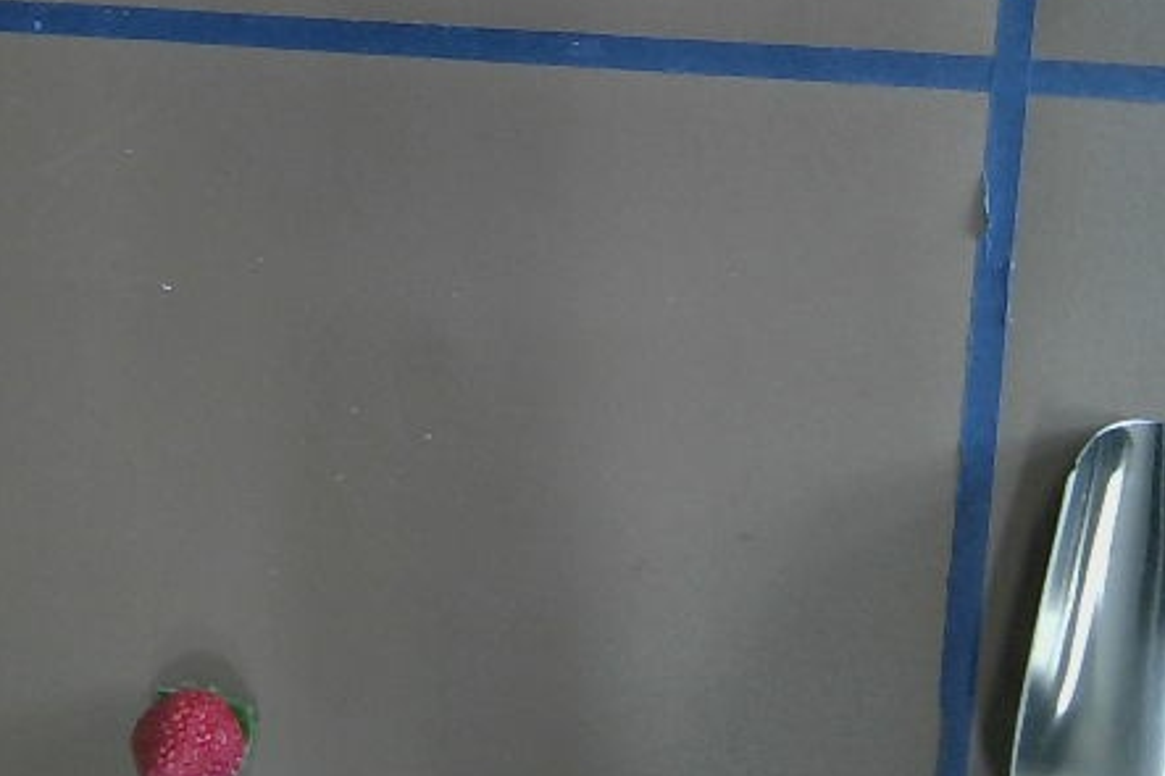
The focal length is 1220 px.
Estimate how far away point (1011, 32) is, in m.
0.341
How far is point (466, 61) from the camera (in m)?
0.357
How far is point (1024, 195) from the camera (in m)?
0.341
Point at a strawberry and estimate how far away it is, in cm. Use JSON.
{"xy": [193, 735], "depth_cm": 34.6}
